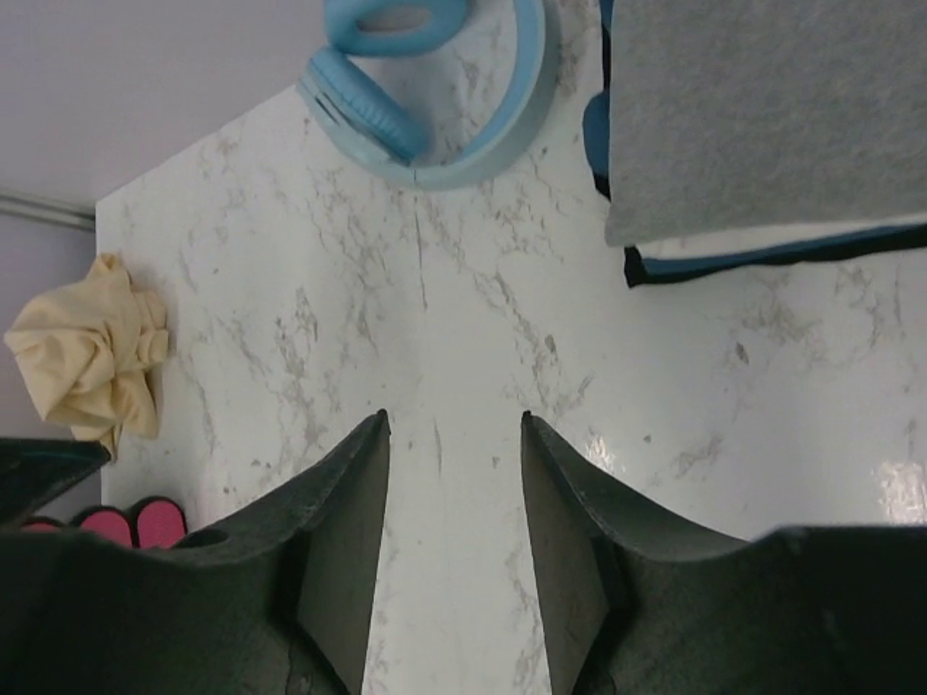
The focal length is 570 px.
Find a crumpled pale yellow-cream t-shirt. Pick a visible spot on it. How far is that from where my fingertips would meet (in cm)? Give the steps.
Where the fingertips would meet: pixel (453, 428), depth ≈ 14.9 cm
Crumpled pale yellow-cream t-shirt: pixel (87, 361), depth ≈ 62.8 cm
Forward = object depth - fingertip depth = 62.8 - 14.9 = 47.9 cm
Right of the fingertips ≈ -41.6 cm
Down from the fingertips ≈ -0.7 cm
Distance = √(forward² + right² + down²) = √(47.9² + (-41.6)² + (-0.7)²) = 63.4 cm
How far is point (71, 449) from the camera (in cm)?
33.4
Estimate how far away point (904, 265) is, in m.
0.305
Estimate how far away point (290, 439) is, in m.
0.571
